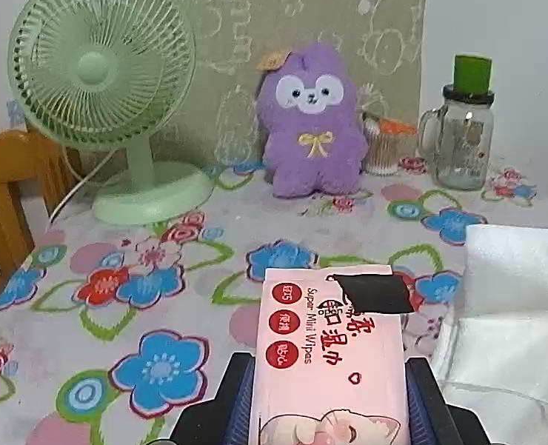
how much further back is the spot at (x=505, y=54) compared to the spot at (x=437, y=326)
A. 8.4 centimeters B. 50.8 centimeters C. 27.8 centimeters D. 15.3 centimeters
C
how much further back is the spot at (x=464, y=175) compared to the spot at (x=124, y=389)
A. 26.4 centimeters B. 13.0 centimeters
A
how much further back is the spot at (x=42, y=16) compared to the spot at (x=1, y=406)
A. 5.2 centimeters B. 9.5 centimeters
B
Check whether the distance from the camera to the spot at (x=149, y=68) exceeds 20 centimeters.
A. Yes B. No
A
How far are the spot at (x=149, y=68) and the spot at (x=1, y=406) from each other?
A. 60.0 centimeters B. 35.9 centimeters
B
Please estimate how far the spot at (x=464, y=175) lies from the spot at (x=437, y=326).
A. 59.1 centimeters B. 29.9 centimeters
B
